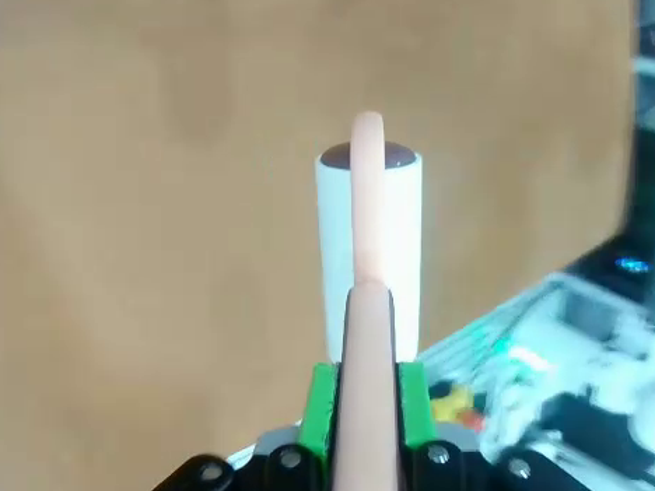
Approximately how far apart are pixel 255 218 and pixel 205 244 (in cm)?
4.8

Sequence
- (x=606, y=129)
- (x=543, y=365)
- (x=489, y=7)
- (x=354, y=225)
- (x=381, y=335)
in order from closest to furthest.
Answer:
(x=381, y=335), (x=354, y=225), (x=489, y=7), (x=606, y=129), (x=543, y=365)

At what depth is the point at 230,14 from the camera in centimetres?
34.7

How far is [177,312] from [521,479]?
348 millimetres

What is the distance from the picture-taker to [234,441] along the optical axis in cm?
47.8

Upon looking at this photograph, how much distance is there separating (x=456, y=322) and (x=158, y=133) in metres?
0.454

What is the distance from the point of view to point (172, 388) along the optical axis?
417 mm

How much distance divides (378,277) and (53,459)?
359mm

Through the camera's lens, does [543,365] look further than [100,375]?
Yes

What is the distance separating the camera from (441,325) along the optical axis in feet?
2.041

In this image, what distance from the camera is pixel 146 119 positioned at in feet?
1.106

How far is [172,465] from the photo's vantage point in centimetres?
44.1

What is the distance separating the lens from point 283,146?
1.352ft

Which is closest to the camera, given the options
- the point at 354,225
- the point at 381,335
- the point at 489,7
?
the point at 381,335

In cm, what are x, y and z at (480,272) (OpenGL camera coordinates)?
(20.0, -3.4, -64.2)

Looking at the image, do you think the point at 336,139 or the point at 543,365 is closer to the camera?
the point at 336,139

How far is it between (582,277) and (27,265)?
7.626 feet

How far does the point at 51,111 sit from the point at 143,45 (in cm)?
7.7

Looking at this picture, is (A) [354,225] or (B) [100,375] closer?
(A) [354,225]

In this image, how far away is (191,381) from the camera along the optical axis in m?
0.426

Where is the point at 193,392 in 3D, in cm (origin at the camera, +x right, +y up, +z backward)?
(-12.1, -13.0, -43.1)

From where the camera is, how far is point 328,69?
0.415 m

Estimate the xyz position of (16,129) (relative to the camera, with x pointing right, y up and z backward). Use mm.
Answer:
(-204, 76, -283)
